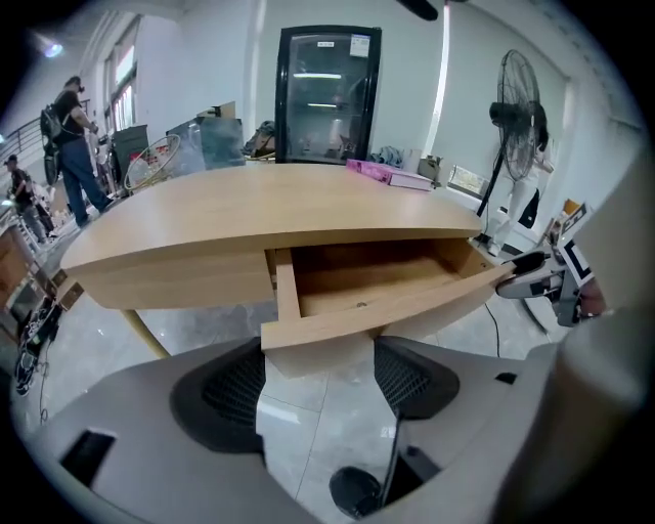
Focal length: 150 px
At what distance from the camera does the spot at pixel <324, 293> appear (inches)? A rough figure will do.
The camera is 8 inches from the spot at pixel <324, 293>.
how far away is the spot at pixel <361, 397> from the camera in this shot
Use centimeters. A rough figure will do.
35 centimeters.
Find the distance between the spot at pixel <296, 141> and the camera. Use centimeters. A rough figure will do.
57 centimeters or so.
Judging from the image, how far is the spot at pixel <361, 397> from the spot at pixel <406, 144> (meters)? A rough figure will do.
Estimated: 1.81 meters.
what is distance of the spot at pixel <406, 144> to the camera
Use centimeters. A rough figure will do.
Depth: 114 centimeters.
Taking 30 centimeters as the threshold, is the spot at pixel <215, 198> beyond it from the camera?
No.
